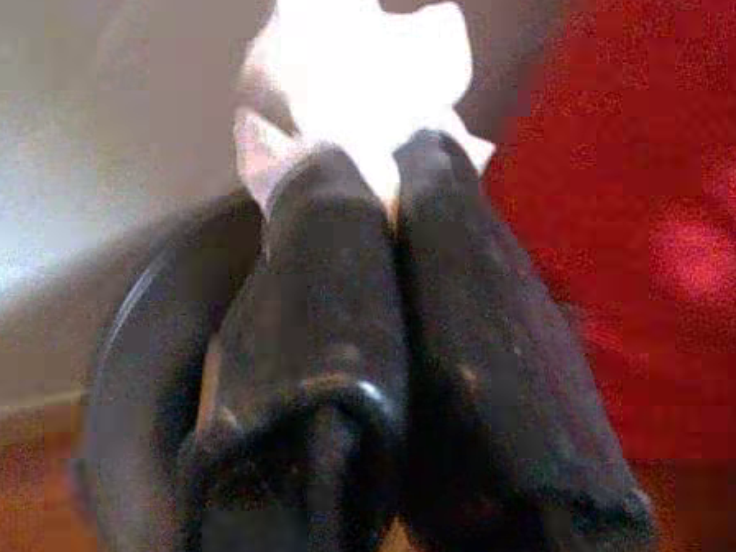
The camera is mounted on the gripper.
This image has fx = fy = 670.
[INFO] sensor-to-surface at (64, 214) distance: 16.2 in
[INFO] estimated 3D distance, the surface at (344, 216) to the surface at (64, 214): 15.6 in
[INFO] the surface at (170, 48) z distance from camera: 13.0 in
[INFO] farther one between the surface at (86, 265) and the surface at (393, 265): the surface at (86, 265)
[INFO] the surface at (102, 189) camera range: 15.9 in
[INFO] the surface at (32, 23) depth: 11.5 in
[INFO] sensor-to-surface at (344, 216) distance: 2.5 in
